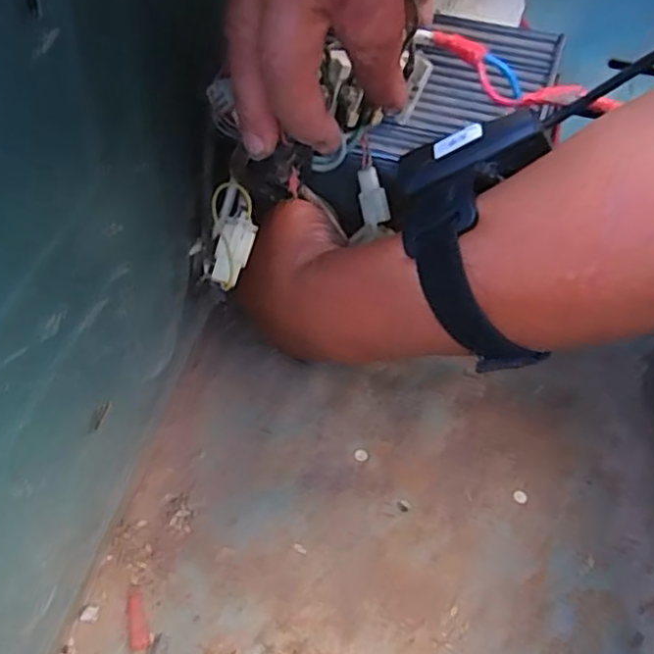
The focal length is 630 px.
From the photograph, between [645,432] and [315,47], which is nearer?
[315,47]

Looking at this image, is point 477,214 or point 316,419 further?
point 316,419

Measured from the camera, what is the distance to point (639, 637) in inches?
14.06

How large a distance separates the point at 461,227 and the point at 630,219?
69mm

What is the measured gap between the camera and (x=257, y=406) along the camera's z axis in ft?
1.425

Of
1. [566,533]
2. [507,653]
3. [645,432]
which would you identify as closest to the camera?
[507,653]

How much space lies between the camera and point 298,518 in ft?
1.260

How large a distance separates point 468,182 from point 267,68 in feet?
0.311

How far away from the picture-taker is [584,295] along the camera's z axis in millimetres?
228

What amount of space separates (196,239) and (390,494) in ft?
0.657

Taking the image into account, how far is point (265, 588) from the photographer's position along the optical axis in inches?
13.87

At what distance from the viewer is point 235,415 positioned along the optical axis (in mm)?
427

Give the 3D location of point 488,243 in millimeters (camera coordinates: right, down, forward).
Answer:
(63, -32, 252)

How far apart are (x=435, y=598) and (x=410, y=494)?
0.066 m

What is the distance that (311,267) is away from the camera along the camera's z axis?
319mm

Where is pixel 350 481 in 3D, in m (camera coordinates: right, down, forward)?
(0.015, 0.100, 0.405)

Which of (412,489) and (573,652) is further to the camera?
(412,489)

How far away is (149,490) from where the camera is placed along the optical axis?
380 millimetres

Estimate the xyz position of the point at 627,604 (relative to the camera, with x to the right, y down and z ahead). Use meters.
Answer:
(0.174, 0.161, 0.369)

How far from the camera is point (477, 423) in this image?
441 mm

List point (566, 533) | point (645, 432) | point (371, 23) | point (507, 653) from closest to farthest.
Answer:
point (371, 23) → point (507, 653) → point (566, 533) → point (645, 432)

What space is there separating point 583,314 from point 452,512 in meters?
0.204

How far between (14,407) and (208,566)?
0.174 metres
